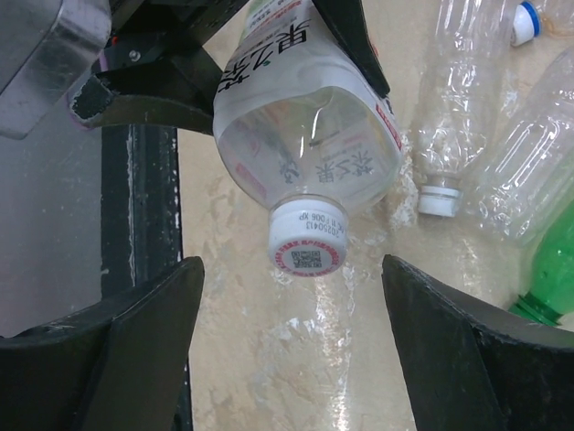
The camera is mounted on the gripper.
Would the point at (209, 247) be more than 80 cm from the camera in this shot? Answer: No.
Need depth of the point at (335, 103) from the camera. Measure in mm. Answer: 140 mm.
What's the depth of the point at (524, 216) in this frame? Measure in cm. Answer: Close to 24.5 cm.
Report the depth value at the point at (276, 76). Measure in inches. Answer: 6.0 in.
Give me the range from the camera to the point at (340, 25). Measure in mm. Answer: It's roughly 147 mm from the lens.
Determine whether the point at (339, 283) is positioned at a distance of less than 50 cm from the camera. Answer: Yes.
